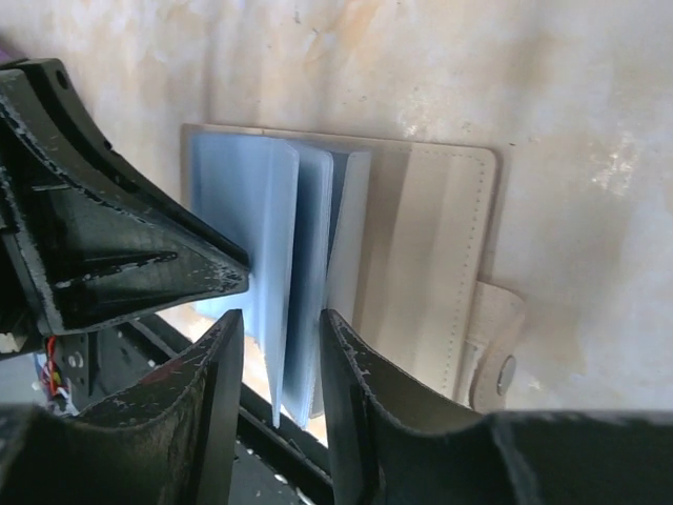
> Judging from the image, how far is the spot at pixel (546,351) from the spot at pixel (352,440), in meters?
0.090 m
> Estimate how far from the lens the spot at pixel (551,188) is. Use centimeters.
13.5 cm
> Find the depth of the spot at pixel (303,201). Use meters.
0.171 m
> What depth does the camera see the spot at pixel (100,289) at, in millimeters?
181 mm
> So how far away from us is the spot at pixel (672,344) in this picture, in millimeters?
124 mm
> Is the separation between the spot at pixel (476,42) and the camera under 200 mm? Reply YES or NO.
YES
